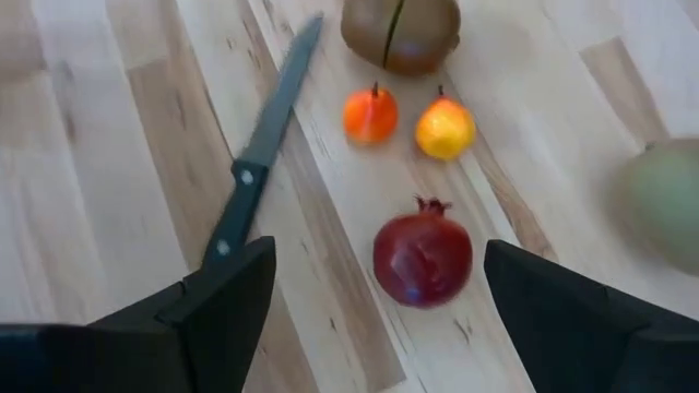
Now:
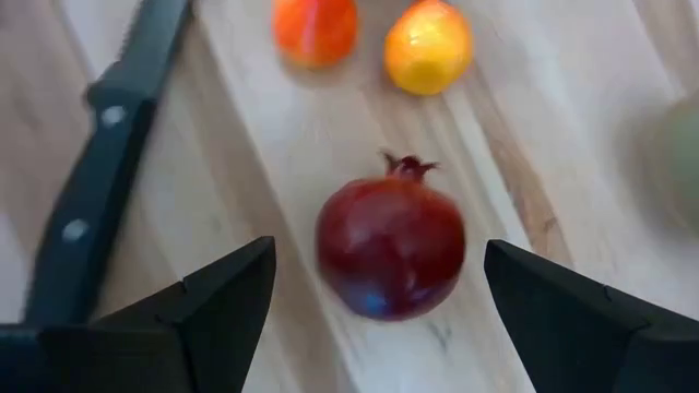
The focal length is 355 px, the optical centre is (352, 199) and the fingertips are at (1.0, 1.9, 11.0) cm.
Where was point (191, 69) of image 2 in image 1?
[290, 149]
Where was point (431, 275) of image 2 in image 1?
[449, 275]
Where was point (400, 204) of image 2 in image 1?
[427, 229]
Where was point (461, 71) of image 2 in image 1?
[468, 143]
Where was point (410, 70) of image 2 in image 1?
[432, 144]
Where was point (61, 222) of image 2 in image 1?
[215, 245]
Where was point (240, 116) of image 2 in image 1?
[321, 176]
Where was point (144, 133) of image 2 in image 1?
[262, 187]
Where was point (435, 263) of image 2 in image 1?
[451, 268]
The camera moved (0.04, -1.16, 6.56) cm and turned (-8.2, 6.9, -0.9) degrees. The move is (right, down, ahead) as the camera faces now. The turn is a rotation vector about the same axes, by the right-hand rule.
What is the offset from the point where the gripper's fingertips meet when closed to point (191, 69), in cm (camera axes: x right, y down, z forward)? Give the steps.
In image 1: (290, 149)
Lens distortion: small
Corrected for the turn = (290, 149) rotated by (8.2, -6.9, 0.9) degrees = (243, 92)
Shift in x = 243 - 191 = 52 px
Pixels from centre = 243 - 352 = -109 px
Depth = (focal length * move right - pixels from centre * move ahead) / shift = (355 * 0.04 - (-109) * 6.56) / 52 = (14.2 - (-715.04)) / 52 = 729.24 / 52 = 14.0 cm
Right of the camera = (x - centre x) * depth / focal length = (191 - 352) * 14.0 / 355 = -6.3 cm
Down from the camera = (y - centre y) * depth / focal length = (69 - 199) * 14.0 / 355 = -5.1 cm
From the fingertips = (right, down, depth) - fingertips = (-6.3, -5.1, 14.0) - (1.0, 1.9, 11.0) = (-7.3, -7.0, 3.0) cm
Between the fingers? no
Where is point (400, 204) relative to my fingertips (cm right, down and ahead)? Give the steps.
In image 1: (427, 229)
Lens distortion: small
Corrected for the turn = (427, 229) rotated by (8.2, -6.9, 0.9) degrees = (383, 179)
Shift in y = 179 - 204 = -25 px
Pixels from centre = 179 - 199 = -20 px
Depth = (focal length * move down - pixels from centre * move ahead) / shift = (355 * (-1.16) - (-20) * 6.56) / (-25) = (-411.8 - (-131.2)) / (-25) = -280.6 / (-25) = 11.2 cm
Right of the camera = (x - centre x) * depth / focal length = (400 - 352) * 11.2 / 355 = 1.5 cm
Down from the camera = (y - centre y) * depth / focal length = (204 - 199) * 11.2 / 355 = 0.2 cm
From the fingertips = (right, down, depth) - fingertips = (1.5, 0.2, 11.2) - (1.0, 1.9, 11.0) = (0.5, -1.7, 0.2) cm
Between the fingers? maybe
